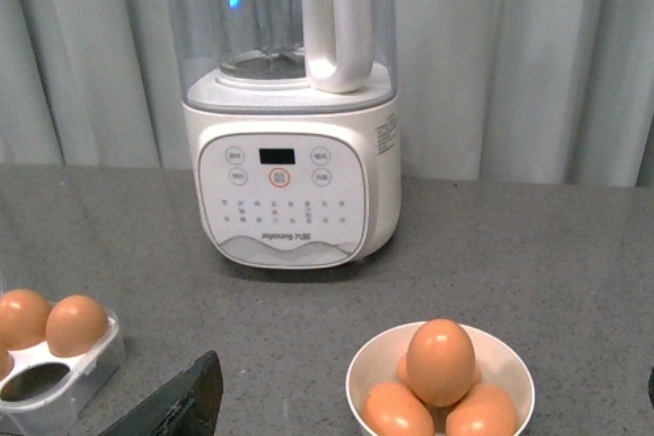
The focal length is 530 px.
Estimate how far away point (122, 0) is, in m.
0.652
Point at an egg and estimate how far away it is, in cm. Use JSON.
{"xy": [76, 323], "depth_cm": 37.6}
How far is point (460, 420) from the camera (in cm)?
31.5
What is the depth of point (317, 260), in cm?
48.3
